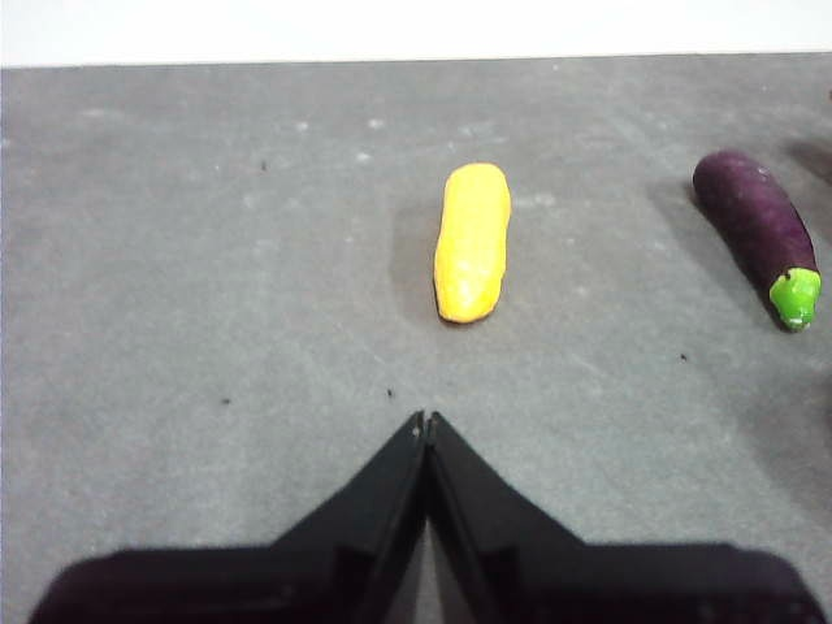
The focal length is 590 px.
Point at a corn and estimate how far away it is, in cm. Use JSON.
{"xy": [471, 239], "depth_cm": 31.0}
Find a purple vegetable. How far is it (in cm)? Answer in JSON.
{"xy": [757, 233], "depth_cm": 34.3}
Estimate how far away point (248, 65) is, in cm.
62.3
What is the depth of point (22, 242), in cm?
34.8
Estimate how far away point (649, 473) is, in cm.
23.3
